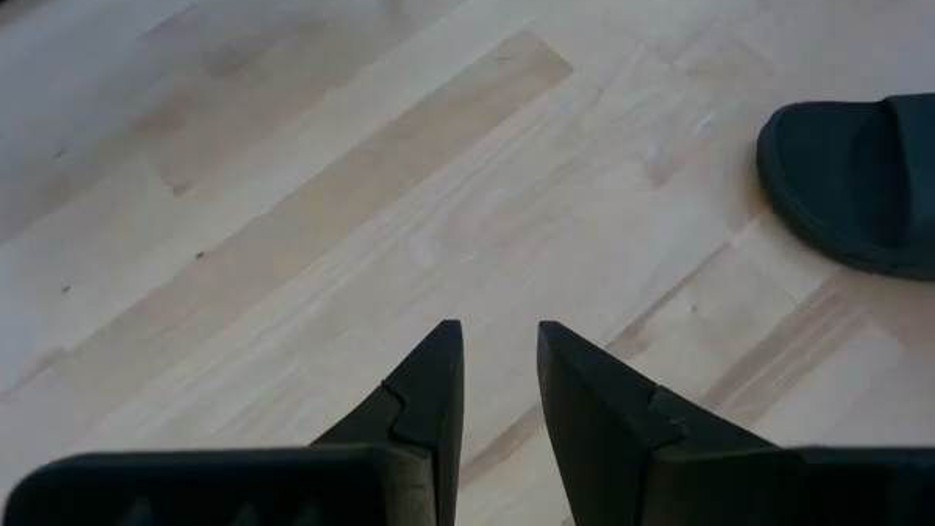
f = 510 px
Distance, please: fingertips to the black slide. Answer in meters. 0.273
